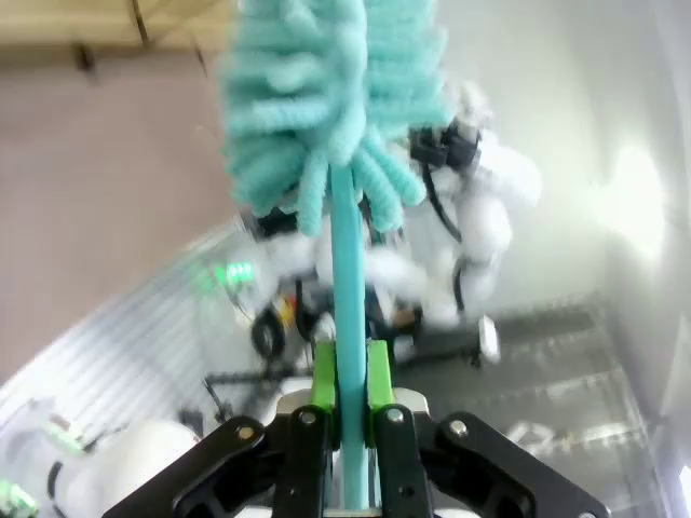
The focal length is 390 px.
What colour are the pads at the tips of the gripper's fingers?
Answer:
Bright green
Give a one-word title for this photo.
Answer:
Gripper
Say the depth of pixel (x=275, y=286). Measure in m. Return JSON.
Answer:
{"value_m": 1.1}
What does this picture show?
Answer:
A robot gripper holds a fluffy cleaning tool by its handle, with blurry white robotic equipment and cables in the background.
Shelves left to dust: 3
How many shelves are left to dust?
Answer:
3 shelves
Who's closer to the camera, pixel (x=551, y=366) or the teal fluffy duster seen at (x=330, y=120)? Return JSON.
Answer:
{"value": "teal fluffy duster seen at (x=330, y=120)"}
